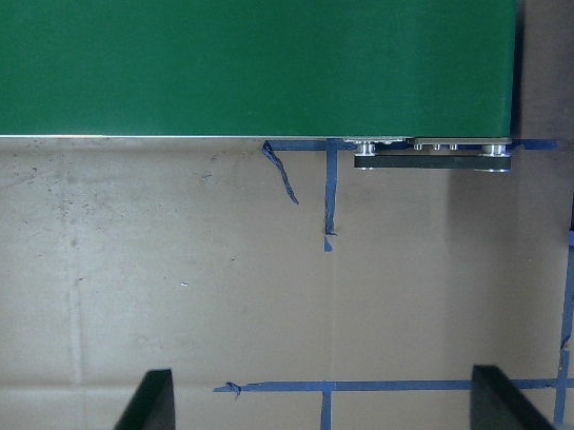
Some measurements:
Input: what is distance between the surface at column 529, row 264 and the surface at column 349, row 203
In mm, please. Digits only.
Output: 187
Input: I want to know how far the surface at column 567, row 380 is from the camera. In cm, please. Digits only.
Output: 50.1
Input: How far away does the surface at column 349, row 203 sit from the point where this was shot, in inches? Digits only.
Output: 18.4
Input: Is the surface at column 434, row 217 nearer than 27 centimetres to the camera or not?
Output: no
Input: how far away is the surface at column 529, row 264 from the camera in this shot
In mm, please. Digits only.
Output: 481
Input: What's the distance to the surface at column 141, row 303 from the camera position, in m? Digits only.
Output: 0.478
